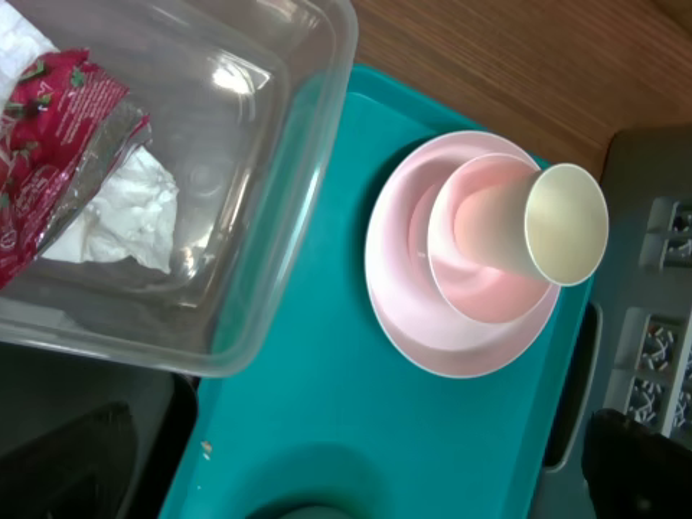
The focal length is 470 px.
The physical length of the cup at [531, 221] comes to roughly 96 millimeters.
The physical width of the cup at [531, 221] comes out to 66 millimeters.
Depth-wise, of the cup at [531, 221] and the teal tray at [352, 433], the nearer is the cup.
